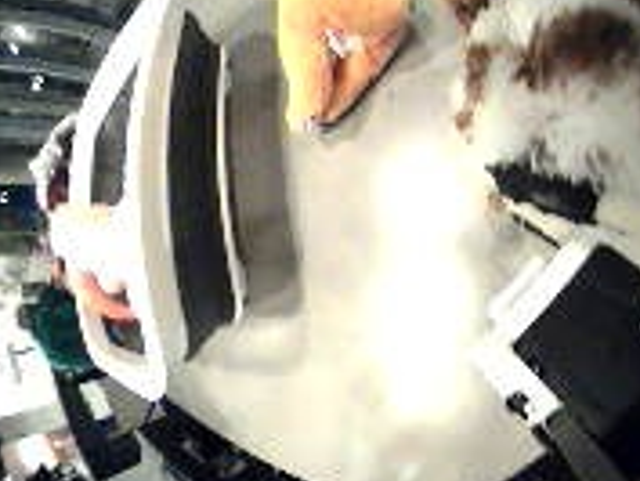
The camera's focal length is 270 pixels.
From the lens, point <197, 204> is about 22.4 cm away.
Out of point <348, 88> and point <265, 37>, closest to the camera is point <348, 88>.
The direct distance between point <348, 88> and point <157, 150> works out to 14.3 cm.
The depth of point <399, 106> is 18.5 cm.
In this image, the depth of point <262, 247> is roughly 26.8 cm.
